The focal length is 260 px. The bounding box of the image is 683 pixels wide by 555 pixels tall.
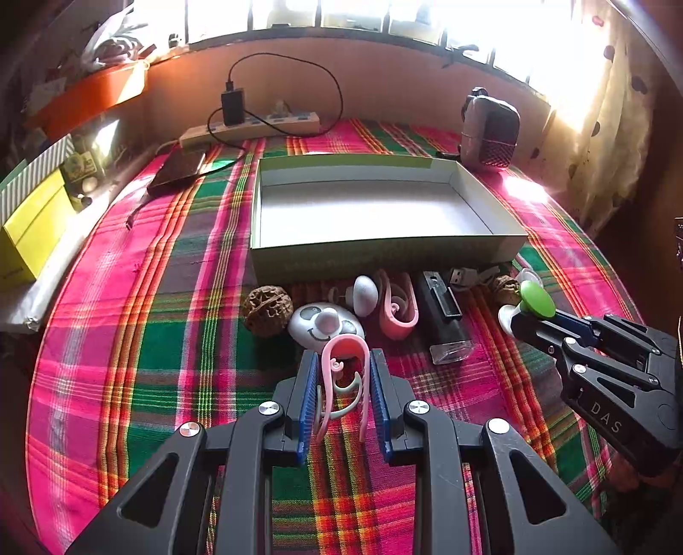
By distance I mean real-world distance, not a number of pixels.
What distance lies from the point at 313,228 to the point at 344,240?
0.233 feet

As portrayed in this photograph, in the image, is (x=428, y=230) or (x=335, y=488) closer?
(x=335, y=488)

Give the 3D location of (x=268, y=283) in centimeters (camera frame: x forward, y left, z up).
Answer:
(18.0, 5.1, 0.5)

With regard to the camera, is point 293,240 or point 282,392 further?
point 293,240

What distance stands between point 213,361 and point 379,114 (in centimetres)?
58.9

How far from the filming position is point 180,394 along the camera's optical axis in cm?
12.8

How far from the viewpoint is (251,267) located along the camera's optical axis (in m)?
0.194

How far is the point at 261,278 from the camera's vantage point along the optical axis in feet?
0.574

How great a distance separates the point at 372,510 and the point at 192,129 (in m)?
0.585

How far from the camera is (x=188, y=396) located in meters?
0.129

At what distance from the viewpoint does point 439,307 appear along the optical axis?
156 mm

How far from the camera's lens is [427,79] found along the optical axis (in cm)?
42.7

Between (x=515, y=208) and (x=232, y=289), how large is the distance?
1.227 feet

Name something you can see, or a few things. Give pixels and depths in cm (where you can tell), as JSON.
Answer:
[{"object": "pink curled clip", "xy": [344, 372]}, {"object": "panda-faced toy", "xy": [325, 327], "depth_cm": 13.9}]

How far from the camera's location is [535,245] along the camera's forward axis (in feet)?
0.829

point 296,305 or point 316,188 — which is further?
point 316,188

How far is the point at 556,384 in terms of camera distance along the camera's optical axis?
0.474 ft

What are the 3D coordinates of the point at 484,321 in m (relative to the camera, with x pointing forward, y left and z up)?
(0.179, -0.109, -0.024)
